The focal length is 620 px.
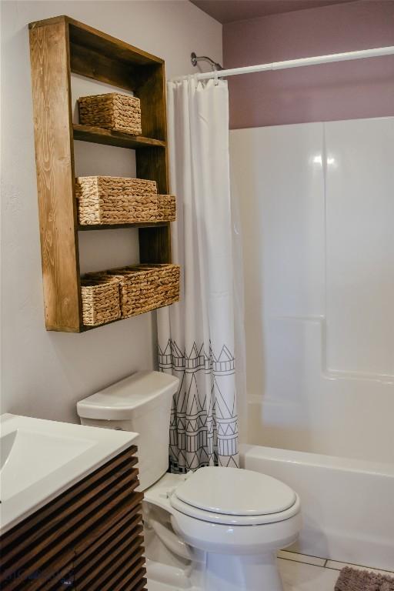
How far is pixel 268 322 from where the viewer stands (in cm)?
333

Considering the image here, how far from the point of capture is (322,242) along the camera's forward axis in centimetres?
318

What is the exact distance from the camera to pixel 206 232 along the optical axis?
2574 mm

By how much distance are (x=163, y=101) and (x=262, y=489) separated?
1492 millimetres

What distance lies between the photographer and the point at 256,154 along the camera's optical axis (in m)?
3.28

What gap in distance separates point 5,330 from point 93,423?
1.60 ft

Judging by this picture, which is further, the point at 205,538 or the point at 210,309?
the point at 210,309

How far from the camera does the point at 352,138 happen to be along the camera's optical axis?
10.1 ft

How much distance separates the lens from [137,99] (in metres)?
2.20

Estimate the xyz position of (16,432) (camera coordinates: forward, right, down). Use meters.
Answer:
(1.72, -0.50, 0.38)

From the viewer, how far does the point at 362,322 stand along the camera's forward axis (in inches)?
124

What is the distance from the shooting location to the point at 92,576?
1525 millimetres

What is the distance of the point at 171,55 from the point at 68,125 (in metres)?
1.09

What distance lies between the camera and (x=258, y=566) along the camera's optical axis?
2.12m

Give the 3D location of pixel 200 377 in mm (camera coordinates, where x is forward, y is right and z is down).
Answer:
(2689, 15, 354)

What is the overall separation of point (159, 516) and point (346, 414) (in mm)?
1242

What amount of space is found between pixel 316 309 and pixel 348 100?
1.07 meters

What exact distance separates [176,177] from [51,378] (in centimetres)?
106

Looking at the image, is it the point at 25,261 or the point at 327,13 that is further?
the point at 327,13

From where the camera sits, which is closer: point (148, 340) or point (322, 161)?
point (148, 340)

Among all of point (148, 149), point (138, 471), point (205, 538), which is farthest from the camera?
point (148, 149)

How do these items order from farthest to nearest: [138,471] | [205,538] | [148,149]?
[148,149] > [205,538] > [138,471]

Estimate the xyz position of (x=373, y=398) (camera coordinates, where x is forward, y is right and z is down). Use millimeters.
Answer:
(3090, 876, 509)
